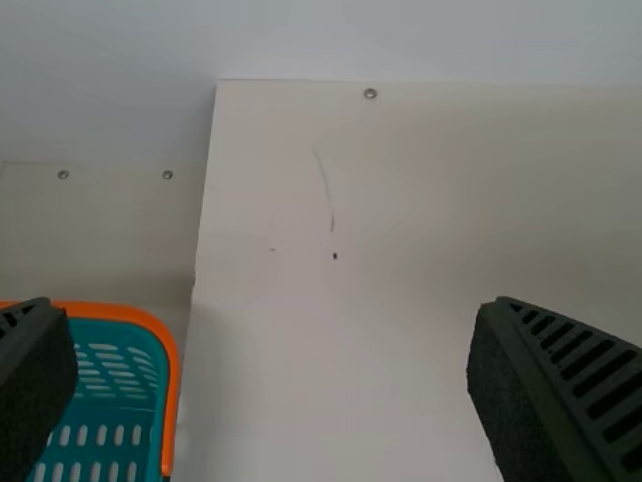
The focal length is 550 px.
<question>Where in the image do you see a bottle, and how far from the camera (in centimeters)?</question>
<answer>I can't spot any bottle.</answer>
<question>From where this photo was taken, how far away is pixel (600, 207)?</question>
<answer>54.2 cm</answer>
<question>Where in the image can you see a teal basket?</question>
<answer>(172, 400)</answer>
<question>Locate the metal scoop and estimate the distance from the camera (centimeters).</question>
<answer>This image doesn't seem to have a metal scoop in it.</answer>
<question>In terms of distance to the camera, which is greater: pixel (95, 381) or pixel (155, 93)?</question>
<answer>pixel (155, 93)</answer>
